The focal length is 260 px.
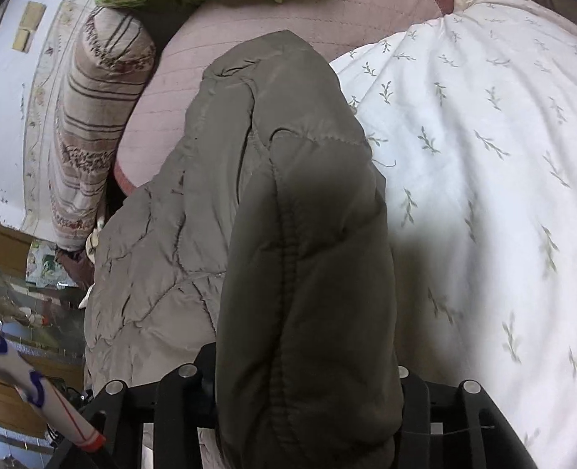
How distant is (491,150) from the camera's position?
114mm

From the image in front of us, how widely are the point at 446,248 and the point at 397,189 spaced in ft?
0.178

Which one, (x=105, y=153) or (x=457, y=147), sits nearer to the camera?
(x=457, y=147)

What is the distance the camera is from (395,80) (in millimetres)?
190

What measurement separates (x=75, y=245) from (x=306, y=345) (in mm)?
938

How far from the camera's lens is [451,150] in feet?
0.445

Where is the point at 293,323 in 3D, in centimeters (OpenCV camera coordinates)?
(0.1, 2.4, 6.7)

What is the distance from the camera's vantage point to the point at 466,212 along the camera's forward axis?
11.9 centimetres

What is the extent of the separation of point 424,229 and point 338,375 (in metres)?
0.109

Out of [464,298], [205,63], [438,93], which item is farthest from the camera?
[205,63]

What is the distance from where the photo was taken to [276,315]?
6.9 centimetres

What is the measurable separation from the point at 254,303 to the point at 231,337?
0.013 metres

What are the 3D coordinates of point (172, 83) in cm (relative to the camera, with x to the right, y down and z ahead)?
(-17.6, -23.4, 31.3)

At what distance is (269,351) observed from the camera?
0.215ft

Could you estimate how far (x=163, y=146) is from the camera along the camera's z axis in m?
0.380

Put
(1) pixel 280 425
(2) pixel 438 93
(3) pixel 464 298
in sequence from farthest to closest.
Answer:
(2) pixel 438 93 → (3) pixel 464 298 → (1) pixel 280 425

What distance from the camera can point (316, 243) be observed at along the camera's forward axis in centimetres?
7.5

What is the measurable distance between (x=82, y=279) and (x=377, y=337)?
99.8 centimetres

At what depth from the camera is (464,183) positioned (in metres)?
0.124

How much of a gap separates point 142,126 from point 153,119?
0.036m

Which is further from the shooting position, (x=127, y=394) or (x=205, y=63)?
(x=205, y=63)

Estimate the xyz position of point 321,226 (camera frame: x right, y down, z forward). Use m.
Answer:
(0.010, -0.002, 0.077)

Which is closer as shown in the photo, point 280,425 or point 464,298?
point 280,425
